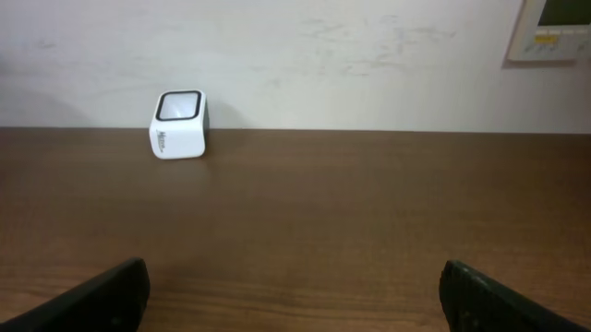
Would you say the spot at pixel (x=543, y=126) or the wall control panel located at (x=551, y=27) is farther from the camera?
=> The spot at pixel (x=543, y=126)
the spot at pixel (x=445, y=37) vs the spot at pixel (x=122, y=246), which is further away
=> The spot at pixel (x=445, y=37)
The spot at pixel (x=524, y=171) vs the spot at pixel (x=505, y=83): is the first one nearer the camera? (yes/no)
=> Yes
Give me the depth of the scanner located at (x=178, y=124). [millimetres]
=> 502 mm
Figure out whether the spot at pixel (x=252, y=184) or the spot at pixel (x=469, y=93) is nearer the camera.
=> The spot at pixel (x=252, y=184)
